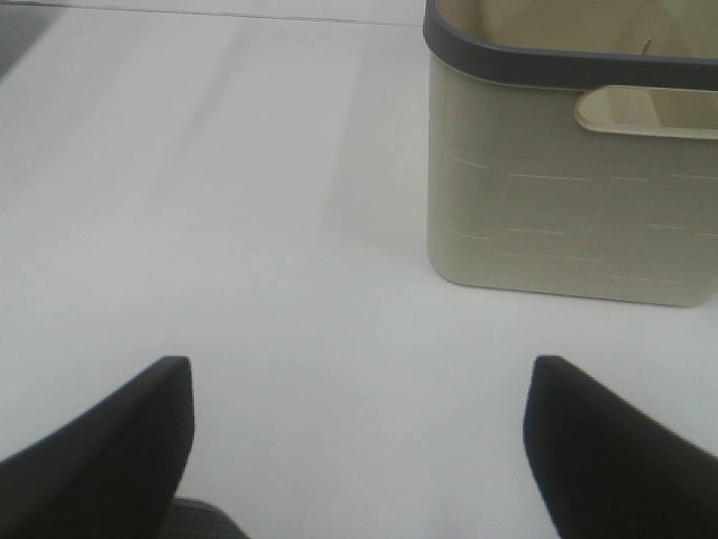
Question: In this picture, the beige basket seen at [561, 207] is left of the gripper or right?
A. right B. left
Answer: A

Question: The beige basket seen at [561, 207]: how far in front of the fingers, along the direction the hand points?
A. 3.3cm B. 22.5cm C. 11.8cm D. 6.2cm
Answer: B

